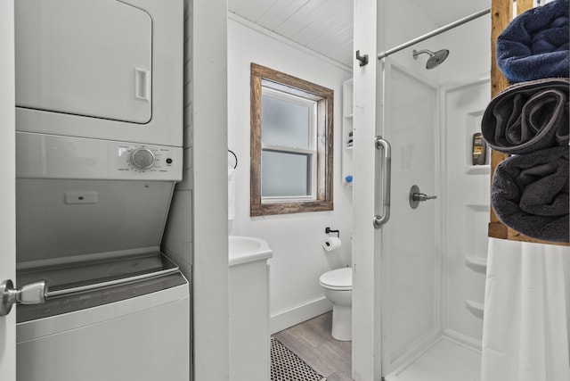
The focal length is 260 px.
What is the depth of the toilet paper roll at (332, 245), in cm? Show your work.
Edge pixels: (323, 244), (341, 244)
Physical size: about 16.5 cm
Size in the image = 341 - 323 = 18 px
Depth = focal length * physical size / size in the image = 260 * 16.5 / 18 = 238.3 cm
